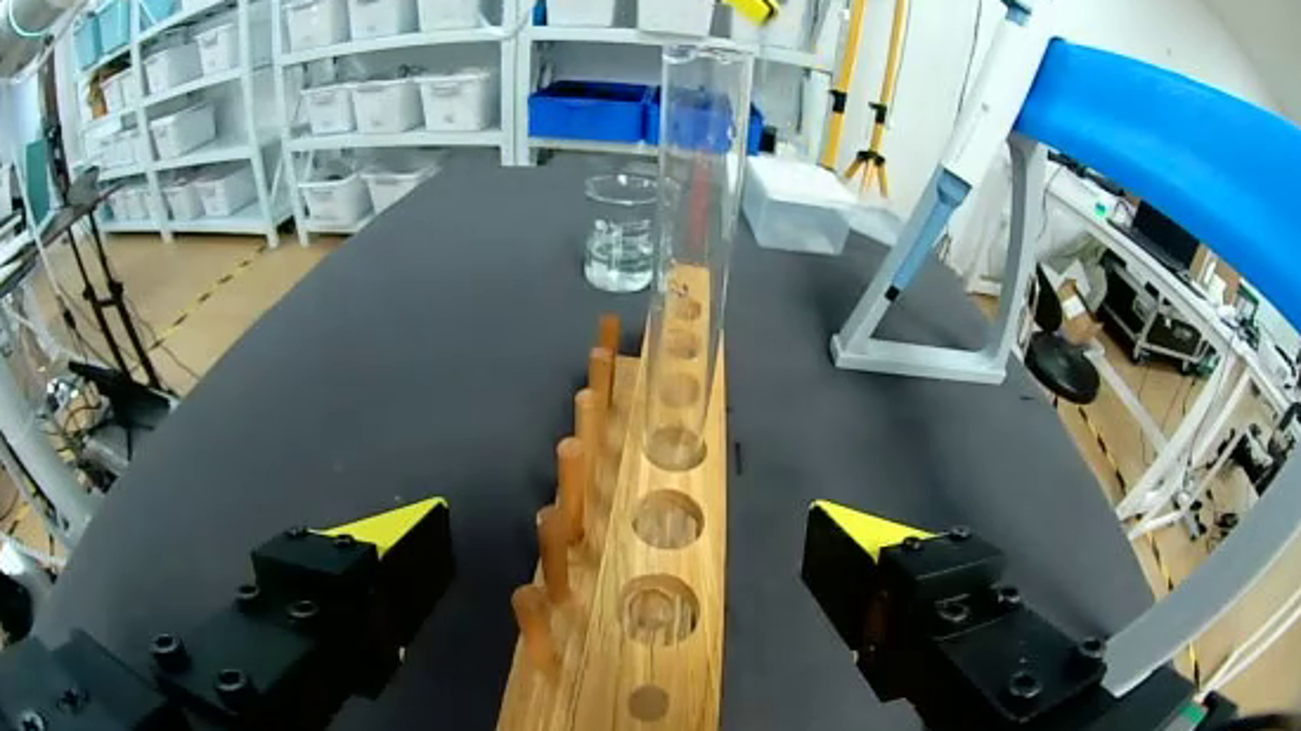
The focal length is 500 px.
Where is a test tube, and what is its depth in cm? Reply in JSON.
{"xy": [708, 81], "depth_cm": 9.5}
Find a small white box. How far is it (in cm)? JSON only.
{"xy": [677, 3], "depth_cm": 138.6}
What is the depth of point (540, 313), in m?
0.383
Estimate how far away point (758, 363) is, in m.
0.348
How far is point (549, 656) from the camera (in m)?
0.156
